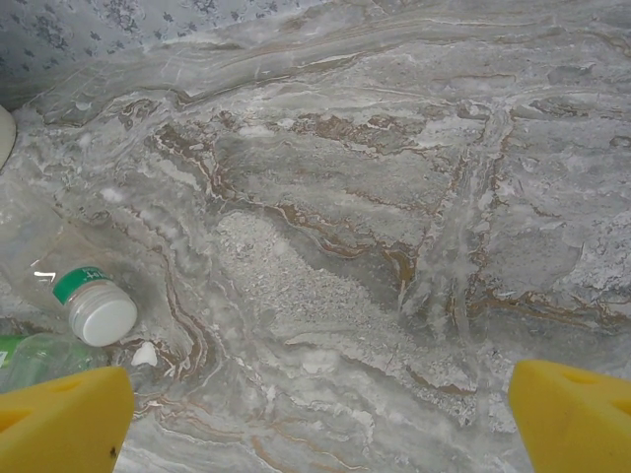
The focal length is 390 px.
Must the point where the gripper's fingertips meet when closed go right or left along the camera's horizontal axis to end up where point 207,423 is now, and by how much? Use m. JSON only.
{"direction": "left", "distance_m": 0.071}

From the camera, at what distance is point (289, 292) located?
0.912ft

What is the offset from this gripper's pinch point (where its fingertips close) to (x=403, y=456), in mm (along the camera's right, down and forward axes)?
(47, 86, 117)

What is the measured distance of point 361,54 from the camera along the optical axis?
389 millimetres

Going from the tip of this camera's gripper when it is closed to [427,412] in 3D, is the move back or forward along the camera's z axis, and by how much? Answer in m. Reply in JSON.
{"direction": "forward", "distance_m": 0.125}

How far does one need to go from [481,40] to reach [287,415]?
1.180 feet

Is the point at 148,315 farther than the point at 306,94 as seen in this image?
No

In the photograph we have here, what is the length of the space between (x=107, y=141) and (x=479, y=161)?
1.264 feet

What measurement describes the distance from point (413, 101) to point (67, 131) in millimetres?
404

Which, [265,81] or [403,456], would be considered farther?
[265,81]

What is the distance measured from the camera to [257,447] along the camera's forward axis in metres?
0.23

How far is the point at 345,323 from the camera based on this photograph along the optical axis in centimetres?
25.6

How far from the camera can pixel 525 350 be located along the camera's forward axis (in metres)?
0.22

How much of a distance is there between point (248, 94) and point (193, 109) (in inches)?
2.52

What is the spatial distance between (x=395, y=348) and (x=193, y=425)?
14.0cm

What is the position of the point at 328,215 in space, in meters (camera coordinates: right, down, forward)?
(0.009, -0.017, 0.302)

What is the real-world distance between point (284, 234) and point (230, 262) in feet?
0.16

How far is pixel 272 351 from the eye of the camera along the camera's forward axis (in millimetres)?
259

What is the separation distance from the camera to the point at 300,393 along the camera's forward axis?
0.24 meters

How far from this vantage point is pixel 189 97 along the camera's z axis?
429mm

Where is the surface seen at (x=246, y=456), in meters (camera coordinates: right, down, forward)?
(-0.042, 0.133, 0.231)

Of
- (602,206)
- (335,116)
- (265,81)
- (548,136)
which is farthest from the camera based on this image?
(265,81)

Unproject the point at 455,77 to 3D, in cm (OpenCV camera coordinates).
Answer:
(12.3, -14.2, 34.1)

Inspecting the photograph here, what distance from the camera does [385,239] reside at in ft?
0.92

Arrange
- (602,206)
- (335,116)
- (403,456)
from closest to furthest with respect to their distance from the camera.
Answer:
(403,456) → (602,206) → (335,116)

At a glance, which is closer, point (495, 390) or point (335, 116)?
point (495, 390)

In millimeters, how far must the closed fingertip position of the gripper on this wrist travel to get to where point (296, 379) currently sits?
163
